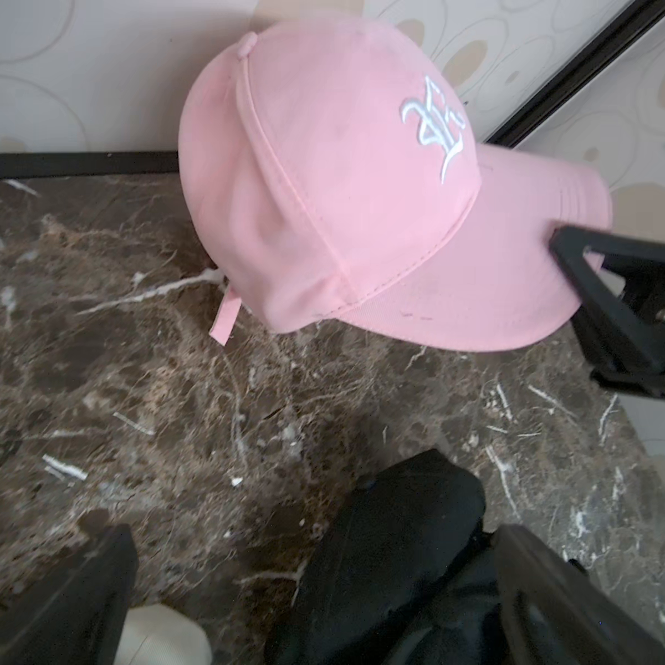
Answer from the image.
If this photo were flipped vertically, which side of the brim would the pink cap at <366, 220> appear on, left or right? left
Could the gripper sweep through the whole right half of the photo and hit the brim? yes
